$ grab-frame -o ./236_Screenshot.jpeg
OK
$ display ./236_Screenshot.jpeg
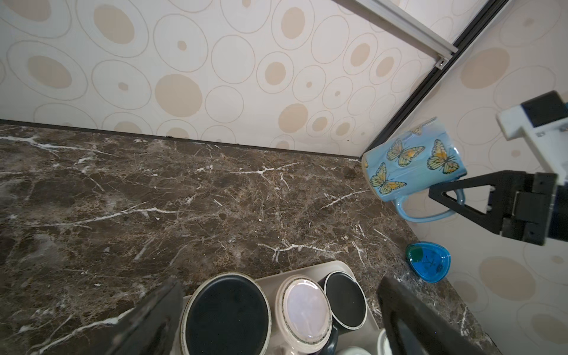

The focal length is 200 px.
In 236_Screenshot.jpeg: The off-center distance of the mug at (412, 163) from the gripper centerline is 18.1 cm to the right.
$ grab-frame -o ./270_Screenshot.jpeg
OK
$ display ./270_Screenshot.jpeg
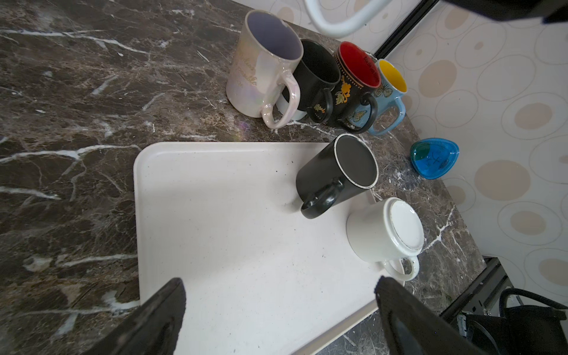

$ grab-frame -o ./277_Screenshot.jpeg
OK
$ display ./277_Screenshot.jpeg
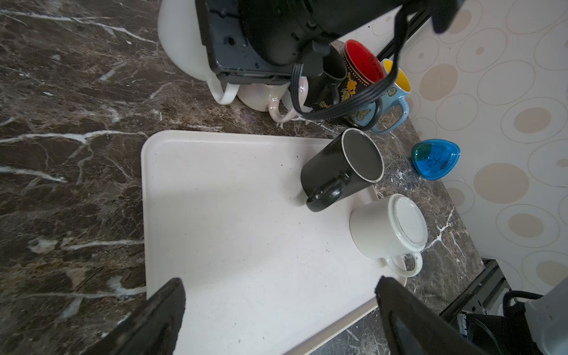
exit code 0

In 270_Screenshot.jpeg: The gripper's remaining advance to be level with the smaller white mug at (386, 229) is 15.3 cm.
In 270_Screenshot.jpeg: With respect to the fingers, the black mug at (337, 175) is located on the right.
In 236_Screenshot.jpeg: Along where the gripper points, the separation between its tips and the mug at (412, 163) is 18.6 cm.
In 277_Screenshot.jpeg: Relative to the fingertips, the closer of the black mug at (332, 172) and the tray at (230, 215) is the tray.
